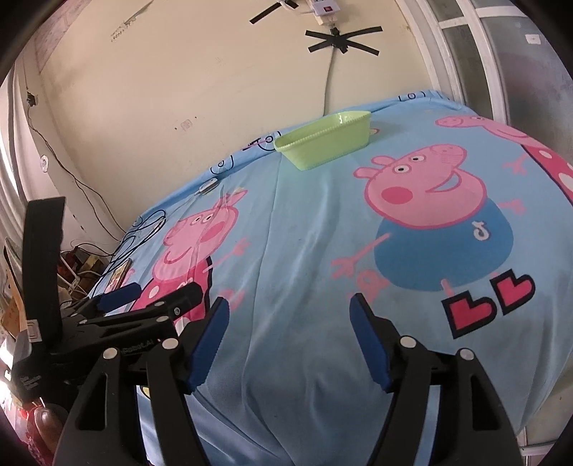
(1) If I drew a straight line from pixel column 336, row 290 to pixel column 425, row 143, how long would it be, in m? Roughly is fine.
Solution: 0.26 m
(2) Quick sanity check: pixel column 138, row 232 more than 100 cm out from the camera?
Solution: No
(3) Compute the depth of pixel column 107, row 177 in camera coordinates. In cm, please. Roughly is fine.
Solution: 62 cm
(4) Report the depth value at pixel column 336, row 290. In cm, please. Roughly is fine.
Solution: 16 cm
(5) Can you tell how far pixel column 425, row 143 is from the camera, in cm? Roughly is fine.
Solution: 25 cm
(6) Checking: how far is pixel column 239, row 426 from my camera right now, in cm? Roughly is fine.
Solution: 11 cm
